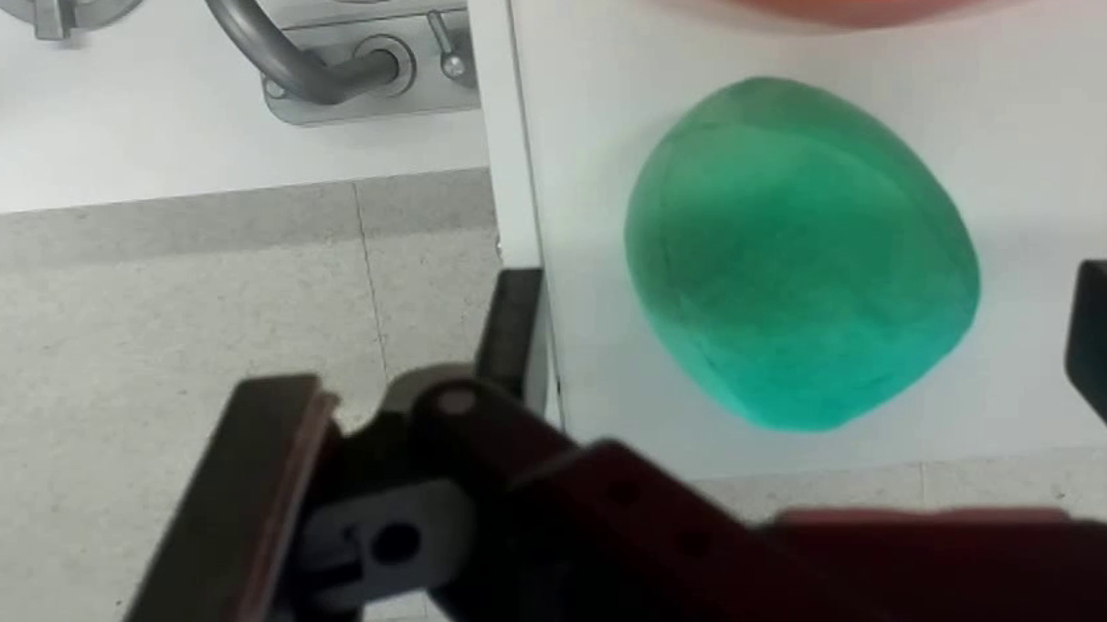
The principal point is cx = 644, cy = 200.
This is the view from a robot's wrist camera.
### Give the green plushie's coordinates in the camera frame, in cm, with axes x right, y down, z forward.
(2.8, 0.9, 16.2)

